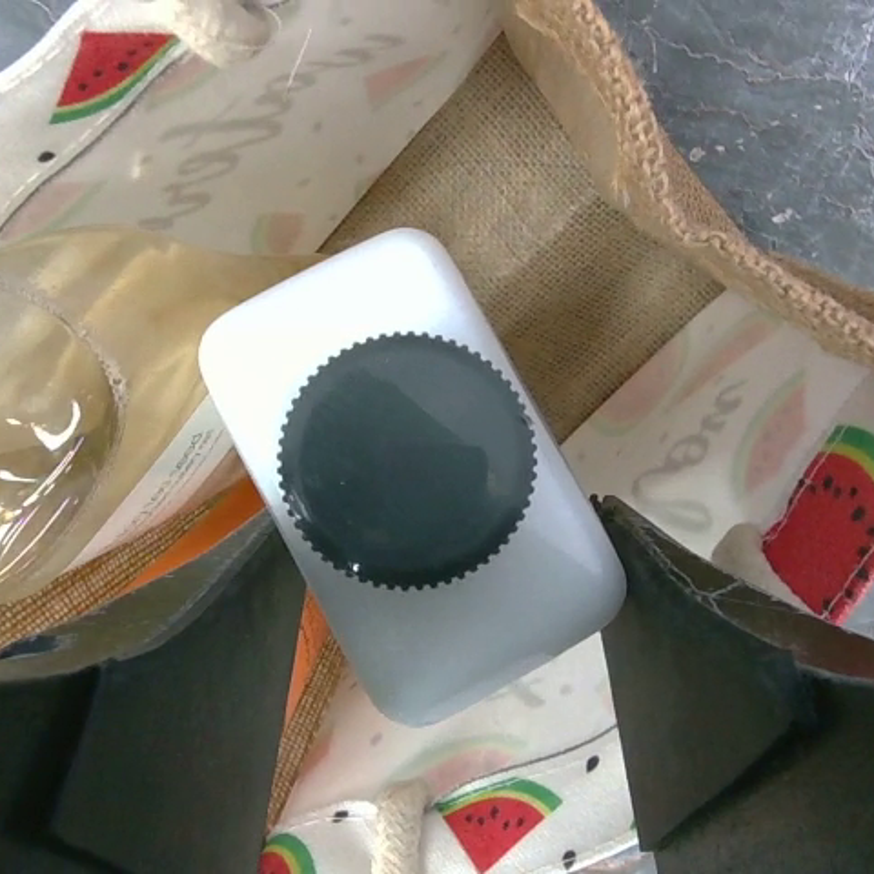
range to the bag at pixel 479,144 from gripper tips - 6 inches
